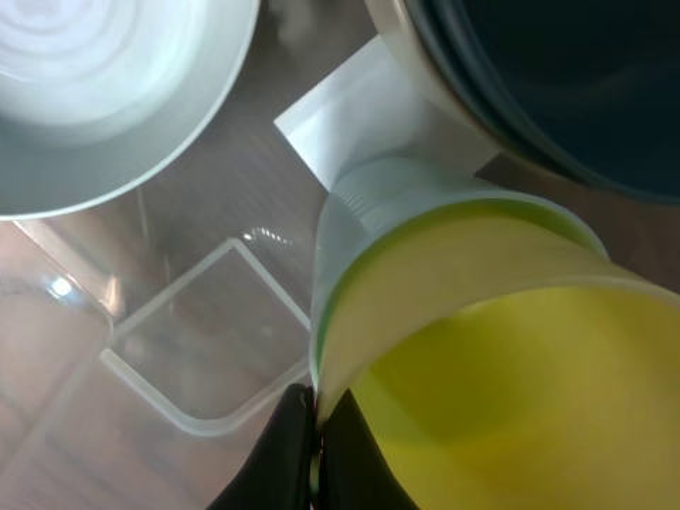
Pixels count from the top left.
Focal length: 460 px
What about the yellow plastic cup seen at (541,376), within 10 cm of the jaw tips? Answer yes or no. yes
